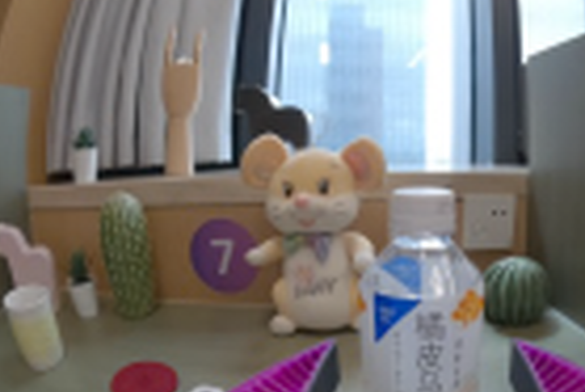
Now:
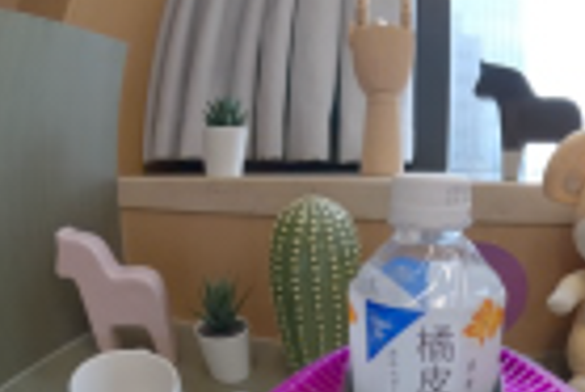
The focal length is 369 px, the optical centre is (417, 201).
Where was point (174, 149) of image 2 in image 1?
[63, 162]
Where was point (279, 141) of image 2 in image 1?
[130, 151]
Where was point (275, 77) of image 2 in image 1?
[128, 102]
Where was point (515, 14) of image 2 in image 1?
[339, 23]
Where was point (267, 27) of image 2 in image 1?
[124, 60]
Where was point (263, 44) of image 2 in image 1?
[121, 74]
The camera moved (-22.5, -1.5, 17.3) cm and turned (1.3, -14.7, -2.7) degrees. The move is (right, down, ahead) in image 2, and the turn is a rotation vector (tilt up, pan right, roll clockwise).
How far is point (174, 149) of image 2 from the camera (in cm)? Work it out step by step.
In image 1: (63, 162)
Lens distortion: too large to triangulate
Depth by eye ≈ 61.1 cm
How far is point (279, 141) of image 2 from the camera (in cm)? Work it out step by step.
In image 1: (130, 151)
Lens distortion: too large to triangulate
Depth by eye ≈ 63.8 cm
